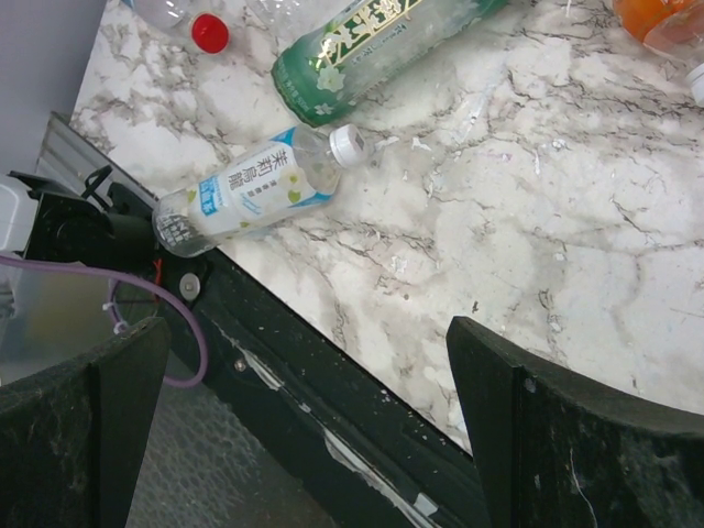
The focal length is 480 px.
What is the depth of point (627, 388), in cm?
28.8
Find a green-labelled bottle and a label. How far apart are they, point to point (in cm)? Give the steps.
Green-labelled bottle: at (376, 37), depth ≈ 32.0 cm
Label: at (260, 189), depth ≈ 37.3 cm
Gap in the image plane ≈ 12.7 cm
Depth gap = 37.3 - 32.0 = 5.3 cm
Distance = √(gap in the image plane² + depth gap²) = √(12.7² + 5.3²) = 13.8 cm
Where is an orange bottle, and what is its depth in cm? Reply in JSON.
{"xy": [694, 32], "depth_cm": 23.7}
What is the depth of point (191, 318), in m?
0.490
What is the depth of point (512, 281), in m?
0.326
